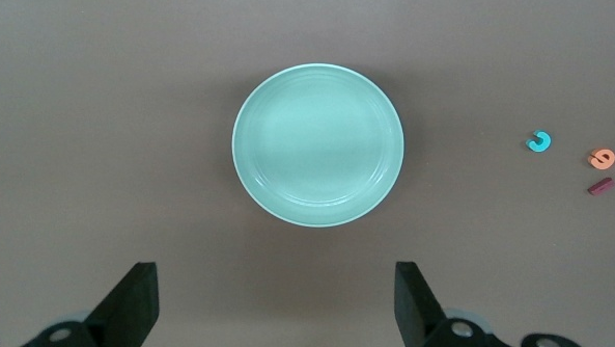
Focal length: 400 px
- How far should the end effector advance along its axis to be level with the green plate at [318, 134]? Give it in meters. Digits only.
= 0.32
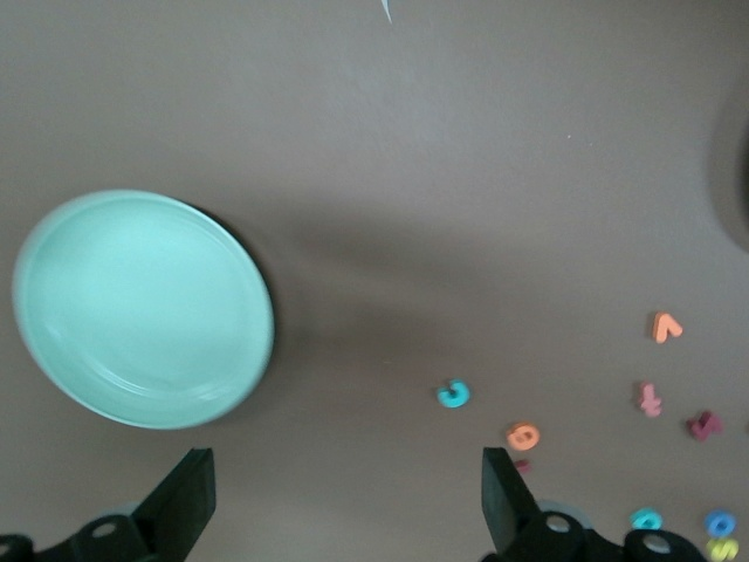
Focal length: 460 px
- How far should the end effector advance along its axis to be level with the green plate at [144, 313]? Give it in meters. Digits only.
= 0.22
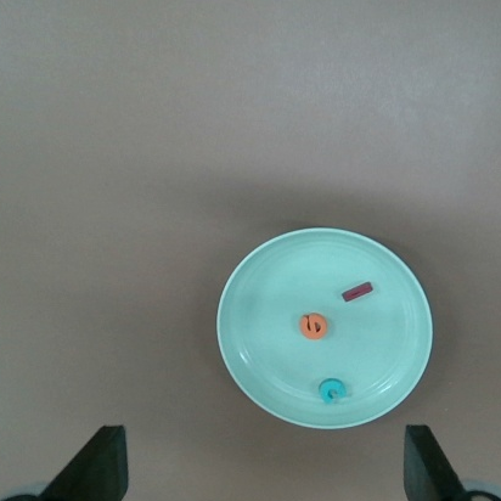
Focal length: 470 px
- How far should the end effector advance along its axis to be level with the dark red bar? Give it in meters. Digits only.
= 0.27
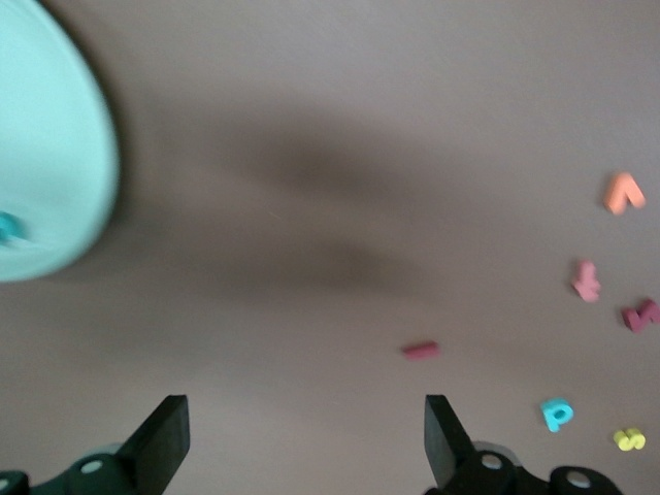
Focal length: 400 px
- How far should the end effector advance along its axis to be level with the green plate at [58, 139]? Give it in meters. Digits only.
= 0.10
